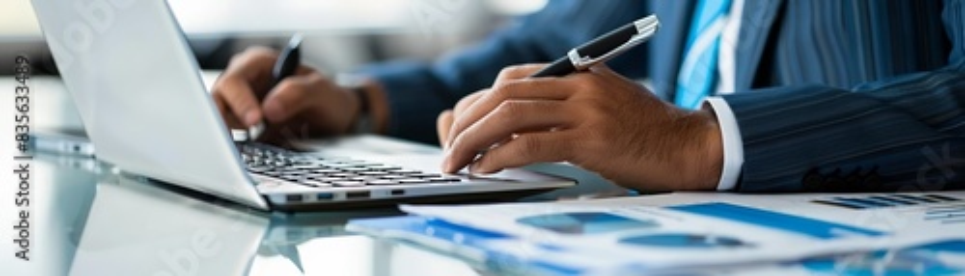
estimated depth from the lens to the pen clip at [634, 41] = 124 centimeters
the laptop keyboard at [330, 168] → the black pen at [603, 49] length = 18 centimeters
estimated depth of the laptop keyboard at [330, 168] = 130 centimeters
